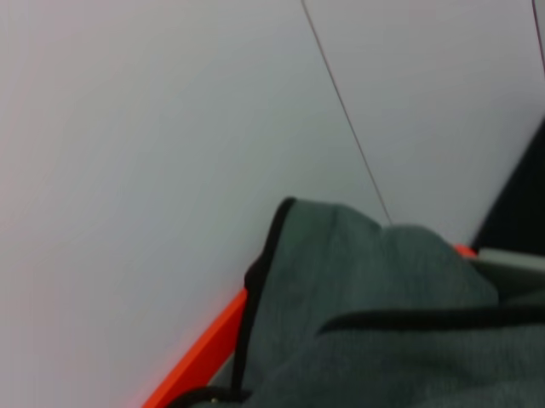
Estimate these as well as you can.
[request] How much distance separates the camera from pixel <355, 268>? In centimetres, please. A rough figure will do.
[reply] 30 cm.
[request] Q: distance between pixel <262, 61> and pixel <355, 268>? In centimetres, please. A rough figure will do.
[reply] 15 cm.
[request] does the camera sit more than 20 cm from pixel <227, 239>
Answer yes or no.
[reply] Yes.
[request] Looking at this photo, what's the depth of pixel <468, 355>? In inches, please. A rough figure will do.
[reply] 10 in.
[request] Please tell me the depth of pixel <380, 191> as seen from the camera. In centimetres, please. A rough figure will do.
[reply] 45 cm.
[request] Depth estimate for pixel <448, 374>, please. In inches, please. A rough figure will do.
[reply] 10 in.
